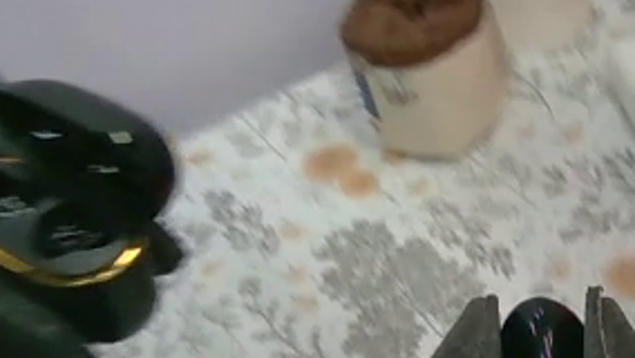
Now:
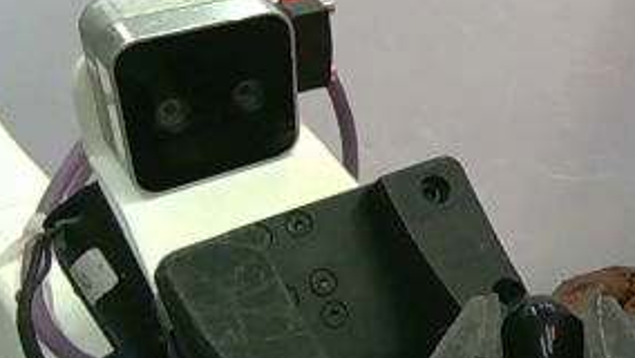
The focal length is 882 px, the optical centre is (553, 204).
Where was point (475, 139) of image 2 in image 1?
out of view
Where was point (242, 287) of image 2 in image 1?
out of view
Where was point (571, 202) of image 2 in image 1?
out of view
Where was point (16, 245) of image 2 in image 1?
out of view
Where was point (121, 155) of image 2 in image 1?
moved
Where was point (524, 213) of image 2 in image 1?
out of view
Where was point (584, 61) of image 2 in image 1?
out of view
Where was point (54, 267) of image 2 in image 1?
out of view
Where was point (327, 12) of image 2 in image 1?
moved
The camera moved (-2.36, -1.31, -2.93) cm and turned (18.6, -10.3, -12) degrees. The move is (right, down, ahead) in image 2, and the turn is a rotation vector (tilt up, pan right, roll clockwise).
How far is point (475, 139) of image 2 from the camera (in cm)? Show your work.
Same point in image 1: out of view, so can't triangulate
Depth ~ 83.1 cm
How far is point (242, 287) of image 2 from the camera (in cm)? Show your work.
Same point in image 1: out of view, so can't triangulate
Depth ~ 18.3 cm
